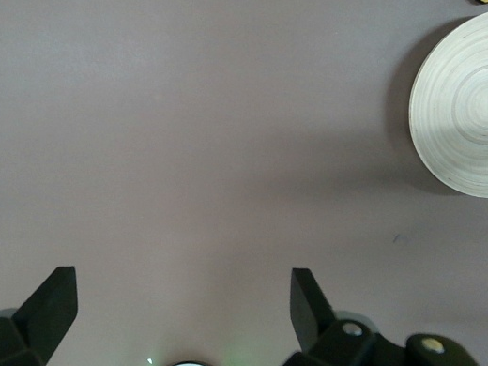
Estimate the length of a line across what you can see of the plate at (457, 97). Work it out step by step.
Real size ~ 25.7 cm
Opposite edges: (456, 28), (456, 190)
Apparent size = 190 - 28 = 162 px
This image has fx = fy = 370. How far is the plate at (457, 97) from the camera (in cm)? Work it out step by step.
Depth = focal length * real size / apparent size = 370 * 25.7 / 162 = 58.7 cm
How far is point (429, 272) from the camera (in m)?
0.667
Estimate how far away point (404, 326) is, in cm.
68.6
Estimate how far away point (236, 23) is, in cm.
59.0
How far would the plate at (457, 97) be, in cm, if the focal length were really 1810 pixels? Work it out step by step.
Depth = focal length * real size / apparent size = 1810 * 25.7 / 162 = 287.1 cm
